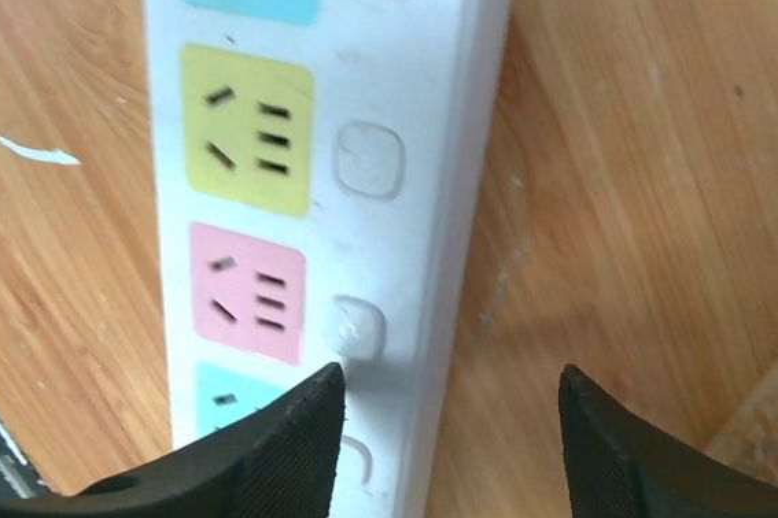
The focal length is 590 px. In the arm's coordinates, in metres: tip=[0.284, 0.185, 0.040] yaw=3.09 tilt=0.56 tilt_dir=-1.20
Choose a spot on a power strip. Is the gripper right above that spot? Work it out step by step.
Power strip: pixel (325, 69)
Spot straight below the gripper: (477, 336)
Gap right in the image ≈ -0.025 m
Gap up in the image ≈ 0.073 m
Image right, in the arm's axes = (cos(yaw), sin(yaw)) = (cos(3.09), sin(3.09)) = (-0.999, 0.052)
Image up, in the arm's axes = (-sin(yaw), cos(yaw)) = (-0.052, -0.999)
Move = gap right × image right + gap up × image up = -0.025 × (-0.999, 0.052) + 0.073 × (-0.052, -0.999) = (0.021, -0.074) m
Goal = tip + move = (0.284, 0.185) + (0.021, -0.074) = (0.305, 0.111) m
Length of the move = √(0.021² + (-0.074)²) = 0.077 m
Lined up (within 0.02 m)? 0.077 ≥ 0.02, so no
